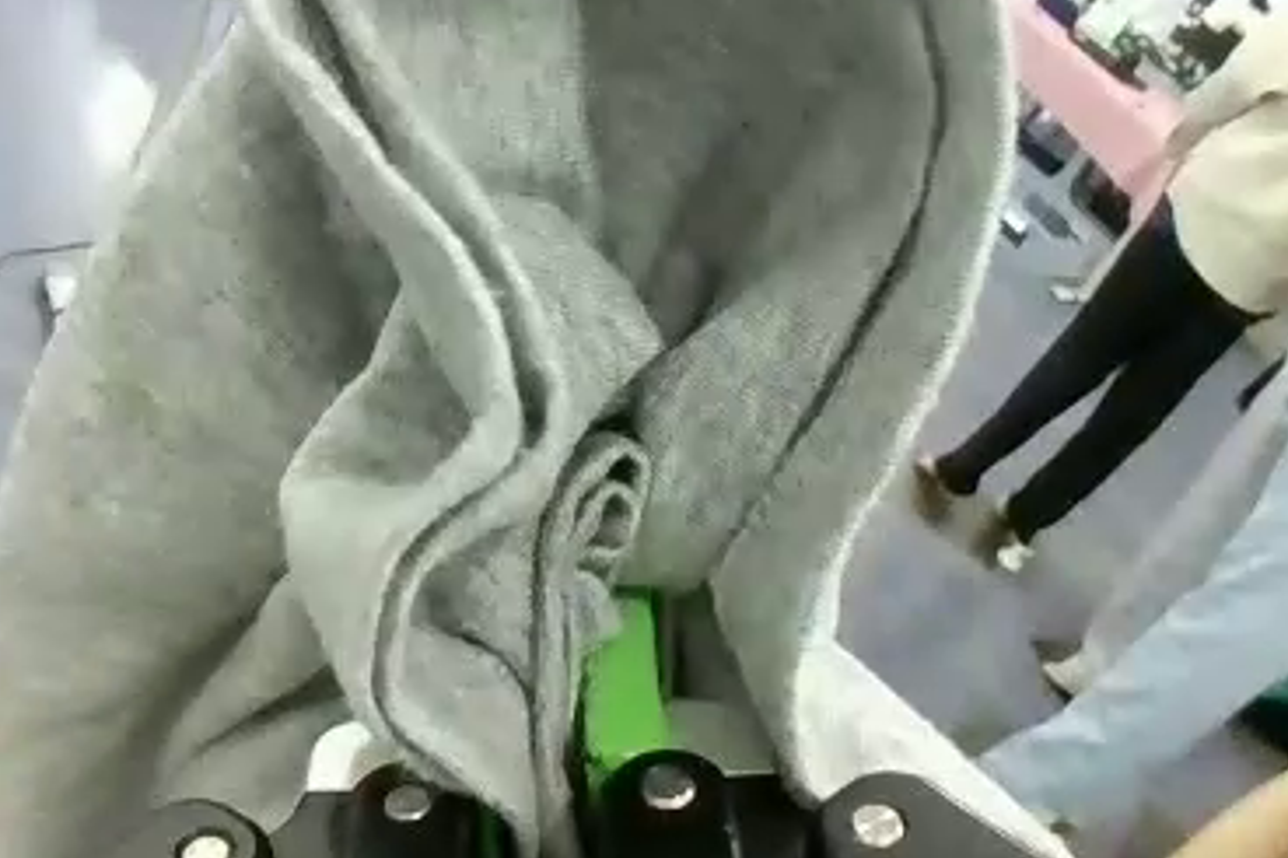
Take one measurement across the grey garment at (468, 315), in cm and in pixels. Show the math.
Real span ≈ 8.4 cm
Edges: (121, 228), (911, 428)
Span in pixels = √((911 − 121)² + (428 − 228)²) = 815 px
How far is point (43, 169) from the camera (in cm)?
234.0
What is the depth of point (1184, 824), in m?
2.22
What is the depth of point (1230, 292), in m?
2.31
